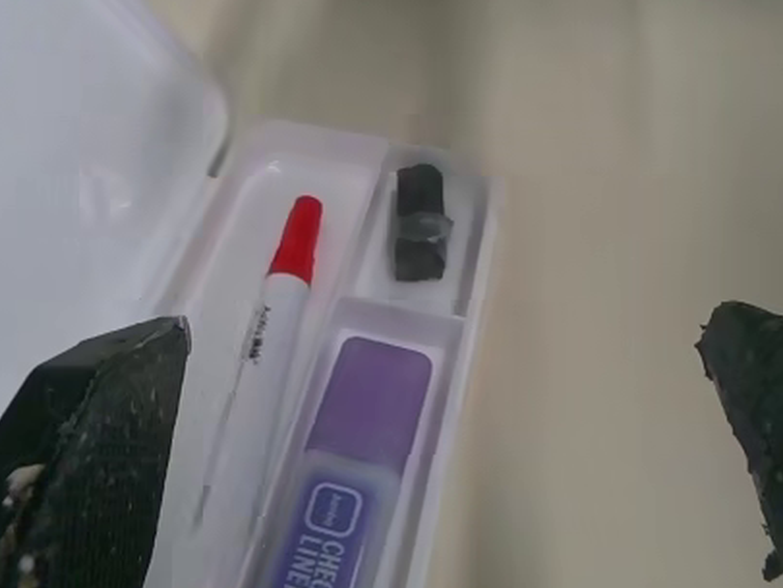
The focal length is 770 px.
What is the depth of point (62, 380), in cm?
7.5
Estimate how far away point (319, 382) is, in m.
0.203
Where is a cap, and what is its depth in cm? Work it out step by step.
Pixel: (374, 399)
Endpoints: (328, 389), (421, 415)
Size in pixels = √((421 - 328)² + (415 - 389)²) = 97 px
Actual size ≈ 2.5 cm
Distance = focal length × actual size / size in pixels = 770 × 2.5 / 97 = 19.8 cm
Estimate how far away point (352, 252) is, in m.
0.236
